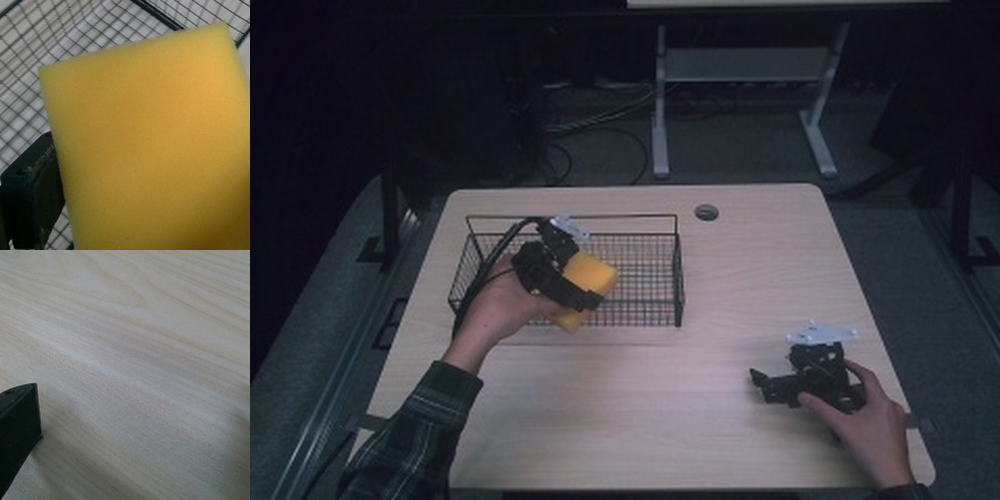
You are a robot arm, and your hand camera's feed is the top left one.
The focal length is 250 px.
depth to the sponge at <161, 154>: 7.6 cm
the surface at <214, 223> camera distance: 7.2 cm
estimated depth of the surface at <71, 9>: 26.9 cm
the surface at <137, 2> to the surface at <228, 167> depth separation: 19.7 cm
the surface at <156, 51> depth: 8.2 cm
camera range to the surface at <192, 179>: 7.4 cm
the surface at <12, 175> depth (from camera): 6.5 cm
